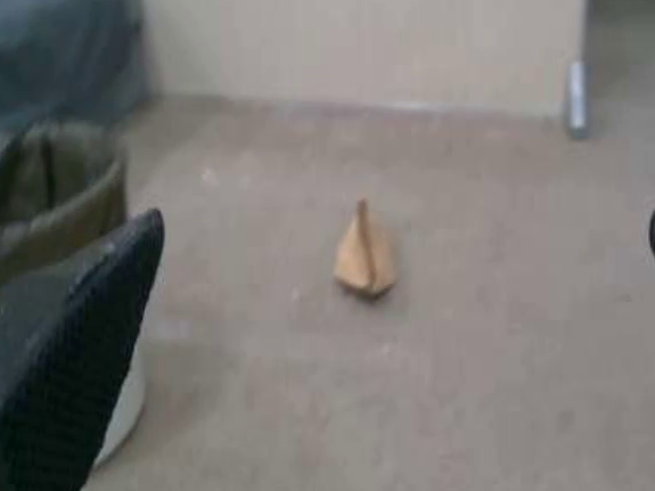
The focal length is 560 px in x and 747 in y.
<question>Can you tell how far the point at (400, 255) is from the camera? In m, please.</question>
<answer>0.982 meters.</answer>
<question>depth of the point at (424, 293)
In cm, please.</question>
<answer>89.6 centimeters.</answer>
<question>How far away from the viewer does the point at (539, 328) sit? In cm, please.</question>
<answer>80.2 centimeters.</answer>
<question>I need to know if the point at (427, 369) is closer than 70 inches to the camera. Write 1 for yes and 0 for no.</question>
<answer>1</answer>
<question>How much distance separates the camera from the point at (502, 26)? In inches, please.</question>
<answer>55.2 inches.</answer>
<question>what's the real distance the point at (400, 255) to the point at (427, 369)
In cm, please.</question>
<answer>25.2 centimeters.</answer>
